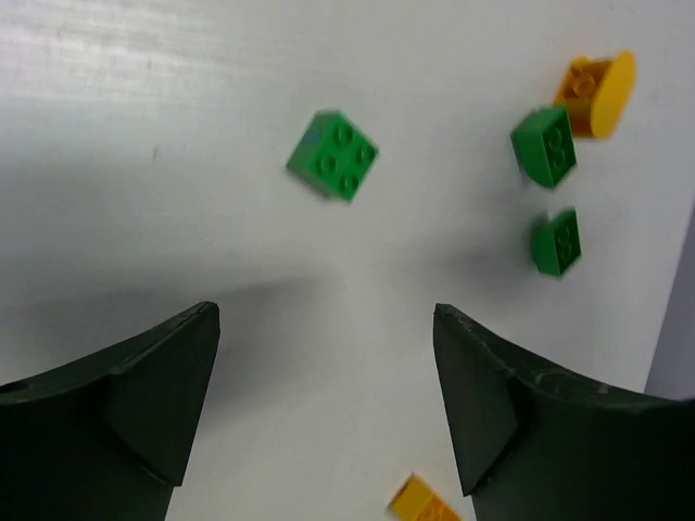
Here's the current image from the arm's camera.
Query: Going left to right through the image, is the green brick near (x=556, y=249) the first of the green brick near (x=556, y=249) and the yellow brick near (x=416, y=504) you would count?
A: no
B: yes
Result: A
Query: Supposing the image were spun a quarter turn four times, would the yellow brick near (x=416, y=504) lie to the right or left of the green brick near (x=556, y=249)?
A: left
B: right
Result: A
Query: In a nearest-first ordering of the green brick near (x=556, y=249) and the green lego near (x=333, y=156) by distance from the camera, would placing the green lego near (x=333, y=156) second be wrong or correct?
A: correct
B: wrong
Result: B
